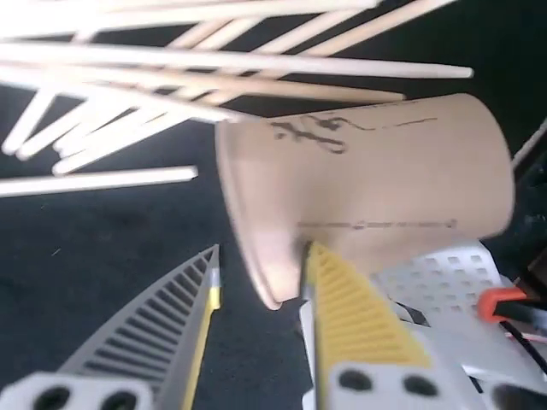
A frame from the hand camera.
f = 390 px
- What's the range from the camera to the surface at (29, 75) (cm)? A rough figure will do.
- 16 cm
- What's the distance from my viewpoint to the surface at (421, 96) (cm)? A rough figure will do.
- 17 cm
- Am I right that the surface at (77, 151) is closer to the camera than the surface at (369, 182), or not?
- no
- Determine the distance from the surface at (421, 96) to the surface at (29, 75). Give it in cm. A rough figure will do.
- 17 cm
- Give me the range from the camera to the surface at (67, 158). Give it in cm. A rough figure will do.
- 18 cm
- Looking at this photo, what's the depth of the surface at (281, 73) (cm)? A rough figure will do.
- 16 cm
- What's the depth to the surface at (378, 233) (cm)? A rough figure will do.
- 15 cm
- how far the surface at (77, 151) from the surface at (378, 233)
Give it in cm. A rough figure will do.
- 14 cm
